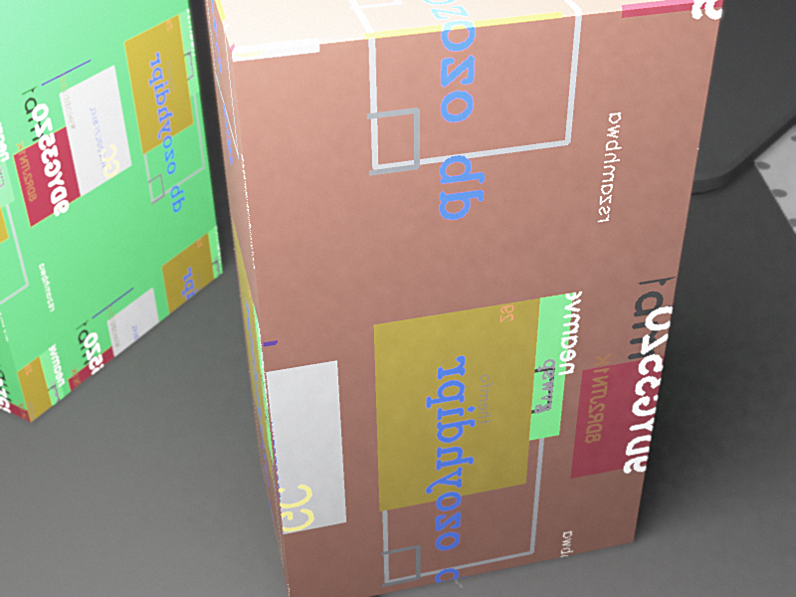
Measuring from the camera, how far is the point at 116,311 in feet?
1.223

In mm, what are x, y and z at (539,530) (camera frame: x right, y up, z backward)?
(38, -62, -297)

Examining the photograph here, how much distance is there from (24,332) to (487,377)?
156 millimetres

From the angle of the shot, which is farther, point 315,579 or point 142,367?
point 142,367

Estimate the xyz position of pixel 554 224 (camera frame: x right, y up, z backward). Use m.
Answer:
(0.034, 0.016, -0.239)

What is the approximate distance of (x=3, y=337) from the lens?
334mm

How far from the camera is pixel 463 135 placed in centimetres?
22.1

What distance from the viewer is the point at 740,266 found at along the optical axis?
0.420 metres

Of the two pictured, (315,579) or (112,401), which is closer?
(315,579)

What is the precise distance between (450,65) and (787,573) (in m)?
0.177

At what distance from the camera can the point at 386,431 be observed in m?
0.262

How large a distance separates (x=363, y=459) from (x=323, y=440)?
0.49 inches

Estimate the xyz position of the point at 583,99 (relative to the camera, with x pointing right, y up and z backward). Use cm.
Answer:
(3.7, 4.0, -22.3)

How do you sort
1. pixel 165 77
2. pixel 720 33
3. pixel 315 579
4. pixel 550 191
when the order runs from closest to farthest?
pixel 550 191
pixel 315 579
pixel 165 77
pixel 720 33

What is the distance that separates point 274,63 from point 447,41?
3.3cm

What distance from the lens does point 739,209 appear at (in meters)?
0.452

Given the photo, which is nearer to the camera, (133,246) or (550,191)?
(550,191)

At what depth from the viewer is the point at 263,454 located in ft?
1.022

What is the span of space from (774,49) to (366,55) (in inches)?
15.98

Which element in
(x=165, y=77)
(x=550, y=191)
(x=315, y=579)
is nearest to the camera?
(x=550, y=191)

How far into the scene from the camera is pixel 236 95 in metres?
0.205

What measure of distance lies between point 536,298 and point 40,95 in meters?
0.158

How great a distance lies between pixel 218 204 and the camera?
0.460 meters
